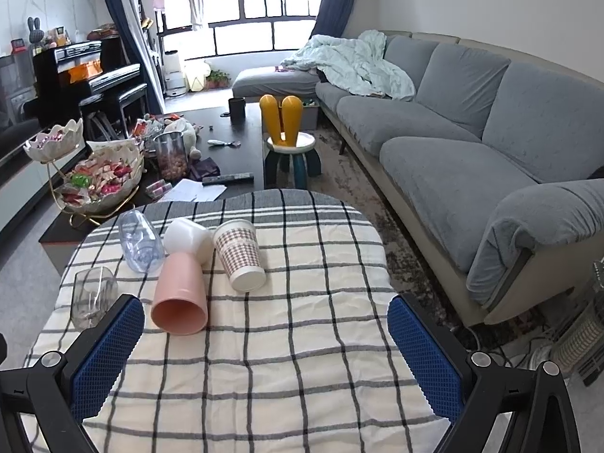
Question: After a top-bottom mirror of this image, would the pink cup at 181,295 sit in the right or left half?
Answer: left

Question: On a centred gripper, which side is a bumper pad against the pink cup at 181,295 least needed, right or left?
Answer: right

